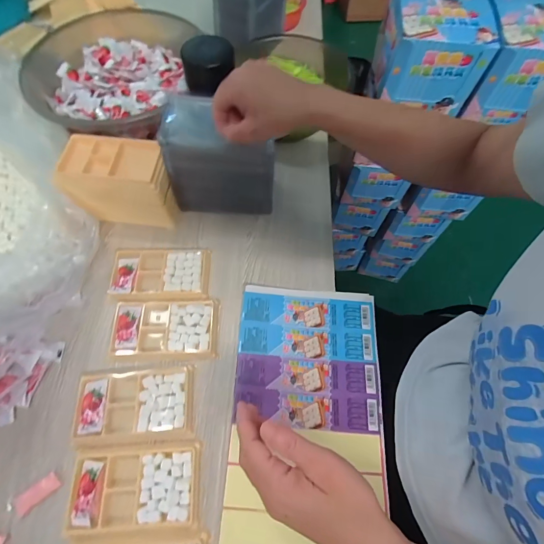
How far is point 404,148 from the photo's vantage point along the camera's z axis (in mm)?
374

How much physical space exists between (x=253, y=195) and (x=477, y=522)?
424 millimetres

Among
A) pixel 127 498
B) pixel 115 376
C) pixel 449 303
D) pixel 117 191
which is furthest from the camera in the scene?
pixel 449 303

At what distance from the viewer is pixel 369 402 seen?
389 millimetres

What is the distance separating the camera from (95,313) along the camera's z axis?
0.438 metres

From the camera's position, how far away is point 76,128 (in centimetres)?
47.1

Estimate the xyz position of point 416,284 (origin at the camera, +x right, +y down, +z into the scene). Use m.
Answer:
(0.531, 0.044, 1.207)

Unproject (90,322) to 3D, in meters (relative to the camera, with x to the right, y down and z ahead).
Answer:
(-0.240, 0.067, 0.433)

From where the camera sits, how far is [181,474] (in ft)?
1.134

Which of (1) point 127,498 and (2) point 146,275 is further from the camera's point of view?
(2) point 146,275

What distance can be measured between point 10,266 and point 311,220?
0.405m

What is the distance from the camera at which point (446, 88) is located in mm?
555

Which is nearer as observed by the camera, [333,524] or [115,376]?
[333,524]

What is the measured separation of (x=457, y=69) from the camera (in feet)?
1.736

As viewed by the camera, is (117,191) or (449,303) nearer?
(117,191)

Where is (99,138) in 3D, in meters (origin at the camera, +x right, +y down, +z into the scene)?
(-0.239, -0.184, 0.453)

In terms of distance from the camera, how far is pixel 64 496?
13.46 inches

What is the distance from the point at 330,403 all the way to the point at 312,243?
224 millimetres

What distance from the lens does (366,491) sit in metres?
0.237

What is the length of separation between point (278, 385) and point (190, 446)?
0.117m

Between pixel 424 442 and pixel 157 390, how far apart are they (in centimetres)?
29.4

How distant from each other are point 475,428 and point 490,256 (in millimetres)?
1035

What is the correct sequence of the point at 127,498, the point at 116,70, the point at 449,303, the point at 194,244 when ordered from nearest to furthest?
the point at 127,498, the point at 194,244, the point at 116,70, the point at 449,303
